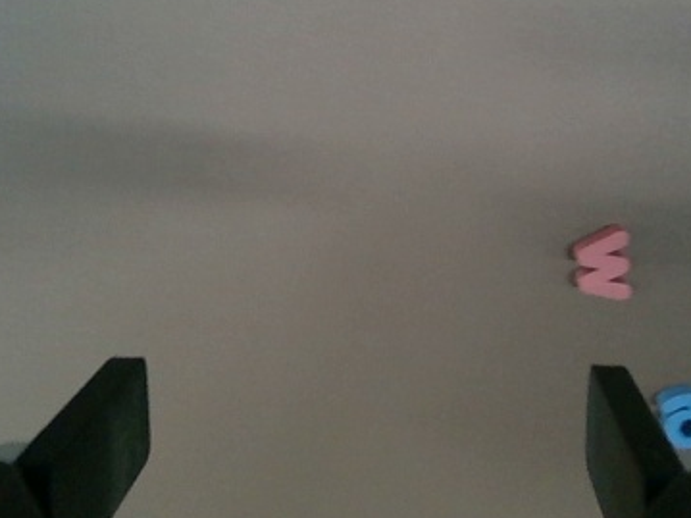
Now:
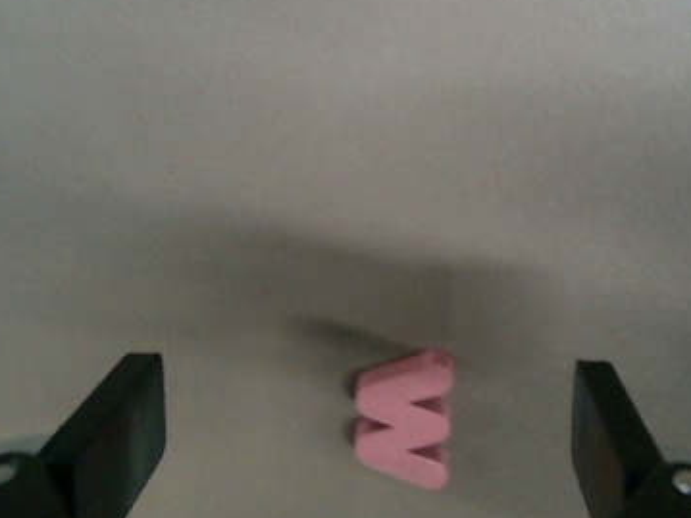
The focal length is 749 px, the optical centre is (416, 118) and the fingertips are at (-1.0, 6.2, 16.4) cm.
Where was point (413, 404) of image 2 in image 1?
[609, 254]
